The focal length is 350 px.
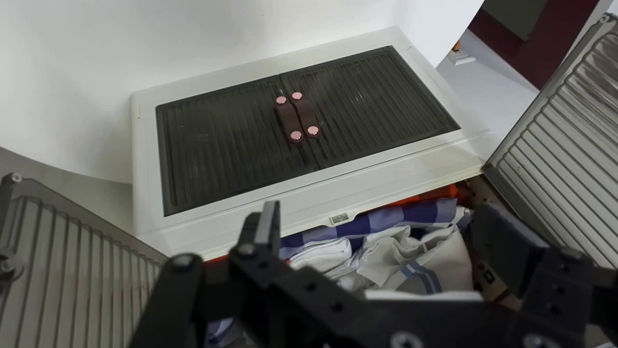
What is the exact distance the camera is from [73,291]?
24.4 centimetres

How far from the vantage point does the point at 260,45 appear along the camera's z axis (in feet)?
1.733

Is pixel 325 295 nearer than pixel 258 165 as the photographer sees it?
Yes

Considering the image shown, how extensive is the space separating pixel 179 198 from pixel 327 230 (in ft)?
0.617

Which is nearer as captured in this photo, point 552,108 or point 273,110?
point 552,108

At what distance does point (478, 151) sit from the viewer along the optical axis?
424 millimetres

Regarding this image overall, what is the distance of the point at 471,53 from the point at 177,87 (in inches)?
34.62

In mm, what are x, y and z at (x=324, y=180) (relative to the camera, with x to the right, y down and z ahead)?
(17, 6, 421)

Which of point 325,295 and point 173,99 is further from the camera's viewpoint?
point 173,99

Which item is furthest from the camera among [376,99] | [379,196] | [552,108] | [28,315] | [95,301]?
[376,99]

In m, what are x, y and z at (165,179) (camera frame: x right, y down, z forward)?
(-0.188, 0.005, 0.460)

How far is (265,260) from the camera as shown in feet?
0.360

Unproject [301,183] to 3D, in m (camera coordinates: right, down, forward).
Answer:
(-0.010, 0.009, 0.426)

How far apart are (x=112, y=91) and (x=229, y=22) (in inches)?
7.96

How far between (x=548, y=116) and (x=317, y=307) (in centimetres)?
34.4

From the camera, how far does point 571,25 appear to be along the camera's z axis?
864 mm

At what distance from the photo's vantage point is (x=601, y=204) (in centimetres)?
31.3

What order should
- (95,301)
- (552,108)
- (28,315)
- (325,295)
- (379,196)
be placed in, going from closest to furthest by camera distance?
(325,295) < (28,315) < (95,301) < (552,108) < (379,196)

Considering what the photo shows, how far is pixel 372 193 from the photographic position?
400 mm

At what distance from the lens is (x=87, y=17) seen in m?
0.440

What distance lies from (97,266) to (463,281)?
1.410 feet

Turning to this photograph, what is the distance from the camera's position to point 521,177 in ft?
1.248

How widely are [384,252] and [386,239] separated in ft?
0.065
